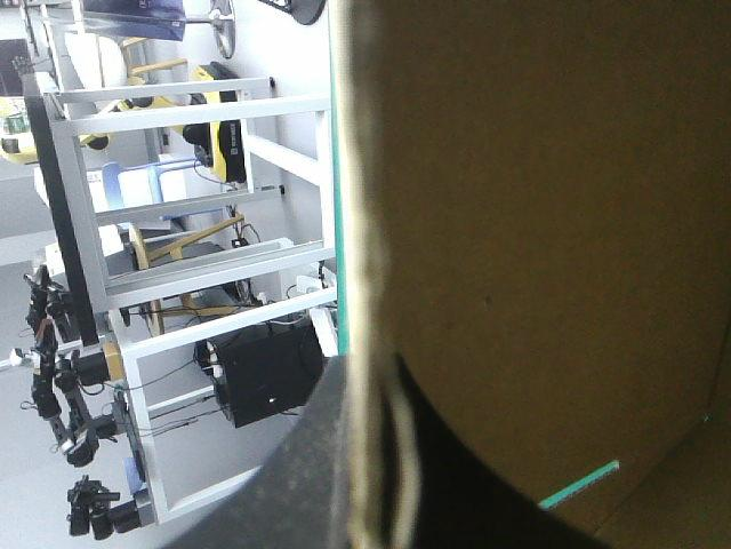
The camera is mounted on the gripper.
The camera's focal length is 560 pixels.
In the real scene, the spot at pixel (302, 167) and the spot at pixel (16, 205) are separated by 260 centimetres, point to point.
From the viewpoint of this photo, the spot at pixel (278, 190) is 339 centimetres away.
Of the pair the spot at pixel (39, 435) and the spot at pixel (246, 182), the one farther out is the spot at pixel (246, 182).
Depth comparison of the spot at pixel (56, 190) and the spot at pixel (302, 167): the farther is the spot at pixel (302, 167).
Measured from the camera, the farther of the spot at pixel (38, 291) and the spot at pixel (16, 205) is the spot at pixel (16, 205).
distance from the spot at pixel (278, 190) to the spot at pixel (56, 190) is roughly 171 centimetres
